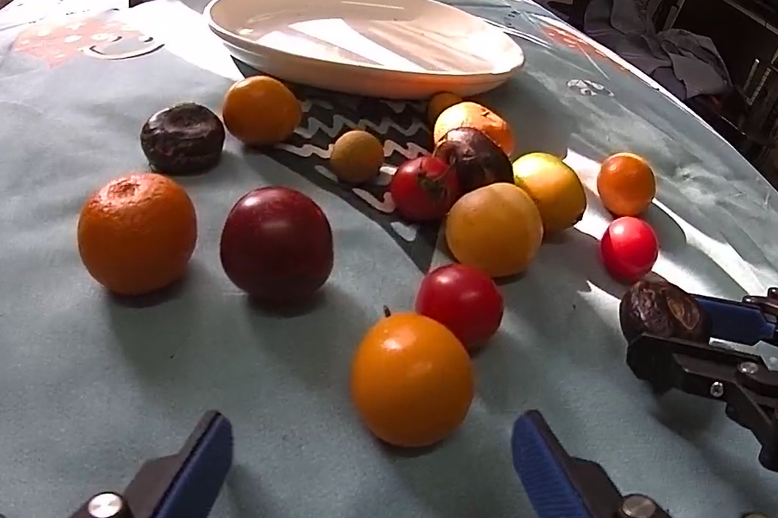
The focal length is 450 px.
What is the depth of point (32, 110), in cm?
21.9
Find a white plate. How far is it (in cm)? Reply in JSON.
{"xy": [340, 37], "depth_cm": 34.1}
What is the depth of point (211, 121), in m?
0.20
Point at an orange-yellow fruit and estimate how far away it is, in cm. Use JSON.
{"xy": [626, 186], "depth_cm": 22.7}
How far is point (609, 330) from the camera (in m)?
0.18
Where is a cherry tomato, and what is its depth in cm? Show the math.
Pixel: (458, 296)
Edge pixels: (426, 275), (498, 326)
Apparent size = sqrt((498 - 426)**2 + (326 - 275)**2) = 88 px
Actual size ~ 3.0 cm
Depth = focal length * actual size / apparent size = 450 * 3.0 / 88 = 15.3 cm
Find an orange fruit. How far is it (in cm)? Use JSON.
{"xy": [135, 229], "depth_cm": 13.2}
